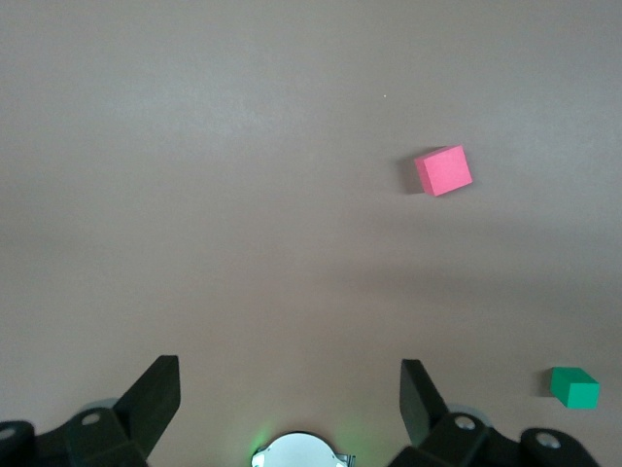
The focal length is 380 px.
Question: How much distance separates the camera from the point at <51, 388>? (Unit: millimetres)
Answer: 729

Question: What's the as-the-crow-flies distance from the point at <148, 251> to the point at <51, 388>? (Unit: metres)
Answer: 0.353

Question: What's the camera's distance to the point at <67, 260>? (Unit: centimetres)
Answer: 67.2

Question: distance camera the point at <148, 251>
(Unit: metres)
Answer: 0.664

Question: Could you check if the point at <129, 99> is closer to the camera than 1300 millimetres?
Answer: Yes.

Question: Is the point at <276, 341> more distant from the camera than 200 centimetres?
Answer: No.

